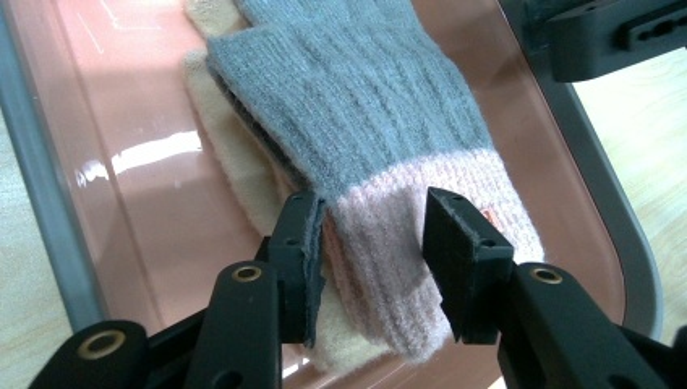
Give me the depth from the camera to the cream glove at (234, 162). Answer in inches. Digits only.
6.3

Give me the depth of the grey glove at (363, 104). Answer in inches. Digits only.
4.4

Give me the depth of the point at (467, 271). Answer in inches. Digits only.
2.8

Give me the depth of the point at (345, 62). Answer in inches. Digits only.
4.9

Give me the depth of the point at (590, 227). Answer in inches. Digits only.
6.5

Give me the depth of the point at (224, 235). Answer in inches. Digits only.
6.5

